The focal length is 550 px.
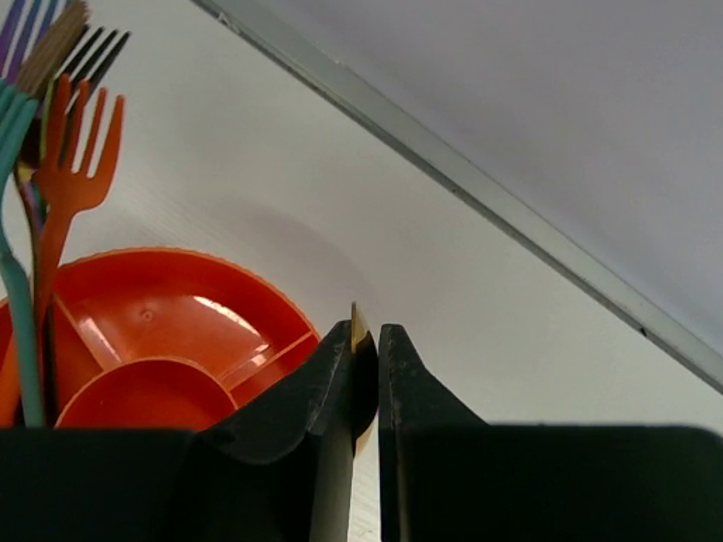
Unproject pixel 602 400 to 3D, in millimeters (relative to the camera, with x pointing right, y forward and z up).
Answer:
(172, 381, -92)

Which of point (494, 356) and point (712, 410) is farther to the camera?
point (712, 410)

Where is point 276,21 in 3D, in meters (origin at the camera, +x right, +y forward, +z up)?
(-0.055, 0.356, 0.160)

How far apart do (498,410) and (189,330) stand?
0.685 ft

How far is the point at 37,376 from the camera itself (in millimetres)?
197

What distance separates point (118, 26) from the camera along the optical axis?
0.322m

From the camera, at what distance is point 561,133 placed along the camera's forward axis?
1.017 feet

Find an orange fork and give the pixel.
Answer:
(75,185)

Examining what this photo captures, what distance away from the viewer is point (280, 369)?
9.87 inches

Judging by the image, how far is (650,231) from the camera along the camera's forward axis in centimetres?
34.1

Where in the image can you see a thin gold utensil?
[357, 325]

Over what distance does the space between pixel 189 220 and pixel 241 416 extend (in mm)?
248

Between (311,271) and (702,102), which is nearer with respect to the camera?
(702,102)

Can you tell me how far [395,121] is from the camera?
371mm

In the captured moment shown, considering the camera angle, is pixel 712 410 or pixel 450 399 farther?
pixel 712 410

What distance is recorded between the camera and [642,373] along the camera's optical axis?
1.298 ft

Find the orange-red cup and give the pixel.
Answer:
[159, 334]

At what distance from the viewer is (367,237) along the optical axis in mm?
347

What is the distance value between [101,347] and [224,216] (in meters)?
0.116
